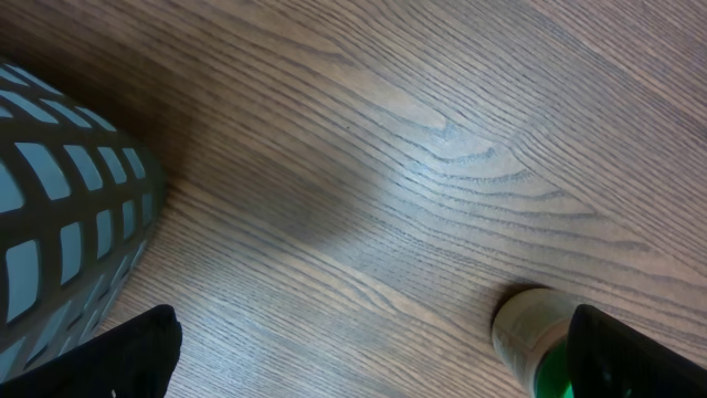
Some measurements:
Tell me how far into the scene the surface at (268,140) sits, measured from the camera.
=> approx. 23.6 cm
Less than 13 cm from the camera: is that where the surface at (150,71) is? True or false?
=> false
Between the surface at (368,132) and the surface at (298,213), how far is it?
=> approx. 7.3 cm
